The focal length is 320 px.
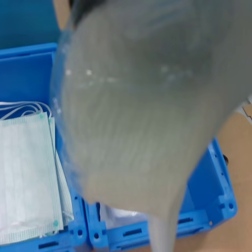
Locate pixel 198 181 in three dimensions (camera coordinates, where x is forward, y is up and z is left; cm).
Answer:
(40.2, -6.9, -8.9)

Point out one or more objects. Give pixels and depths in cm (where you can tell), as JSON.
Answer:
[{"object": "face masks", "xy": [17, 172], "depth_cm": 43.4}, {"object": "large translucent grey mass", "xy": [143, 105]}]

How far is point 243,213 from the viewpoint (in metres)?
0.437

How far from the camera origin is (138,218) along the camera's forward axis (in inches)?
16.53

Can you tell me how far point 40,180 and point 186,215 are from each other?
194 mm

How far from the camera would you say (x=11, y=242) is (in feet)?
1.254

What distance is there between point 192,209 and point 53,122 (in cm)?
23.0

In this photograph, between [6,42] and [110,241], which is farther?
[6,42]

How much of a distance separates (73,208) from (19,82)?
0.657 feet

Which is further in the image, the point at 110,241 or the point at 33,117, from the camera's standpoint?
the point at 33,117

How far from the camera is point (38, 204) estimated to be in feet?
1.359

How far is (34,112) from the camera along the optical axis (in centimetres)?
48.9

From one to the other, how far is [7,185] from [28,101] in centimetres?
12.3

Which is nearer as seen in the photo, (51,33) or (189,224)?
(189,224)

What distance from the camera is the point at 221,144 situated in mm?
504

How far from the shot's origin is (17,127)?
467 millimetres

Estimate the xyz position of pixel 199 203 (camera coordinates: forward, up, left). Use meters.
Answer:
(0.412, -0.098, -0.093)

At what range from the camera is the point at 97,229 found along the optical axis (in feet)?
1.020
